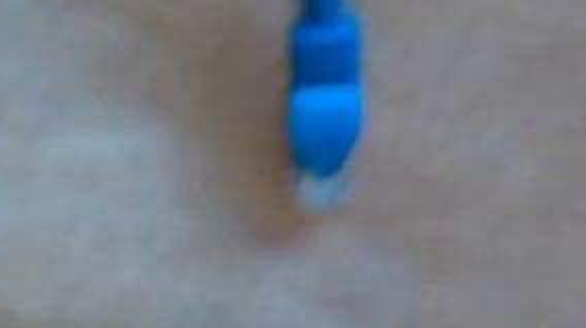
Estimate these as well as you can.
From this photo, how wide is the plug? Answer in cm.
1.4 centimeters
